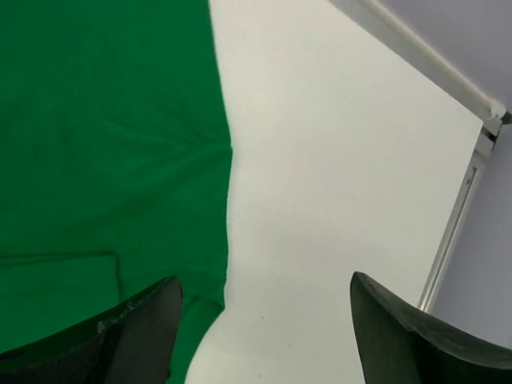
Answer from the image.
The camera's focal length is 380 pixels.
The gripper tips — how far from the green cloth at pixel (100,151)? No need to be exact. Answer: 0.18 metres
